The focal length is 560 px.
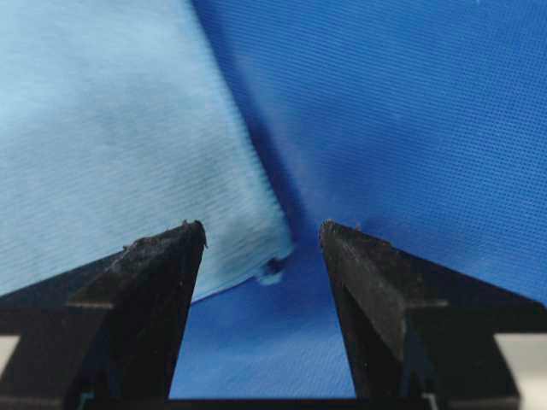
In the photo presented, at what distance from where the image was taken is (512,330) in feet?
0.27

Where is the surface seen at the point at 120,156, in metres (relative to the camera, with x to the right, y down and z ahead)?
(-0.051, -0.019, 0.190)

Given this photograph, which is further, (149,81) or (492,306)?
(149,81)

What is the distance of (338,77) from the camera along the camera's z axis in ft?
0.65

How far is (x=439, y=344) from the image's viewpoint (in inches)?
3.12

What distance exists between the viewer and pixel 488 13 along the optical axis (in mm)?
202

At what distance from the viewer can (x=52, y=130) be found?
190mm

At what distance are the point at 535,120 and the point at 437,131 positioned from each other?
1.41 inches

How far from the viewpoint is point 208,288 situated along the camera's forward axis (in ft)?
0.61

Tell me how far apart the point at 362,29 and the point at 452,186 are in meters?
0.07

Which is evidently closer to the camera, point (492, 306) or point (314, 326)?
point (492, 306)

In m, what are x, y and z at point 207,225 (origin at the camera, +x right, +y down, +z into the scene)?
(-0.021, 0.004, 0.189)

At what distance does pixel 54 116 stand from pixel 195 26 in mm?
58

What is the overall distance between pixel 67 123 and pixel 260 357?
0.340 feet

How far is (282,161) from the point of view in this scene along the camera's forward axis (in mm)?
195

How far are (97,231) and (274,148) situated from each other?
6.7 cm

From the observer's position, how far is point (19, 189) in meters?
0.19

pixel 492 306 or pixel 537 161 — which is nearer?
pixel 492 306

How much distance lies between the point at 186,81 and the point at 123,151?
33mm

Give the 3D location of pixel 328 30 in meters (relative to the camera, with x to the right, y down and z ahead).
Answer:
(0.021, -0.066, 0.200)

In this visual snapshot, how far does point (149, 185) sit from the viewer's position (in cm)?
19.0
